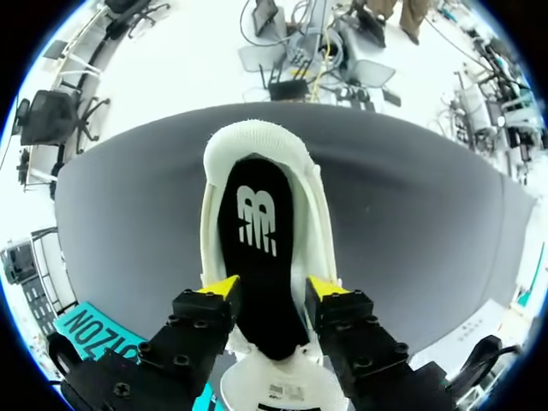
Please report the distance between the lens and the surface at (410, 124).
That's 16.5 centimetres.
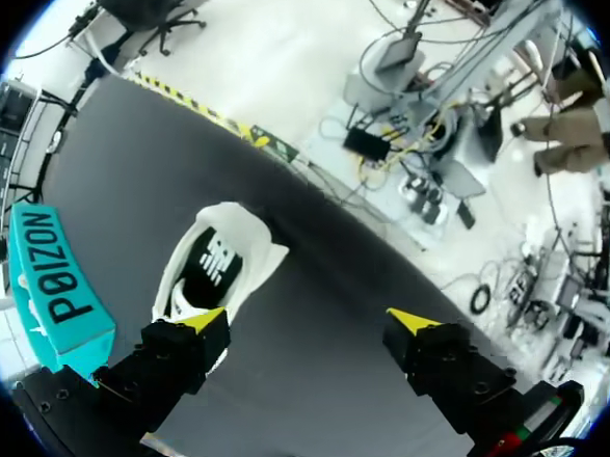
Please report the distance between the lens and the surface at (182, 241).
That's 18.8 centimetres.
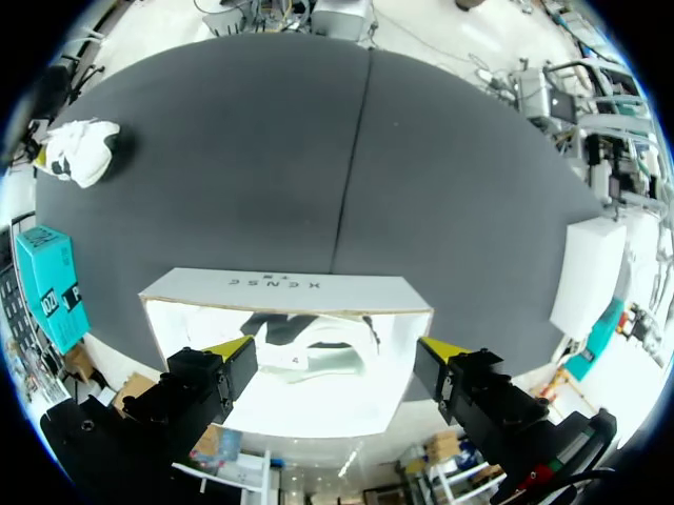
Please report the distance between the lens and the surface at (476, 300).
That's 36.7 centimetres.
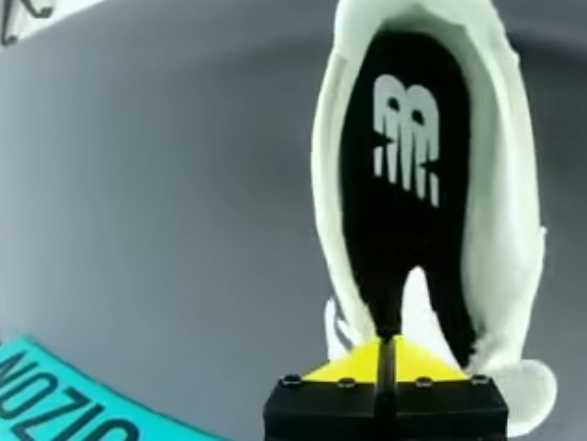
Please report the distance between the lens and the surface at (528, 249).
That's 12.3 centimetres.
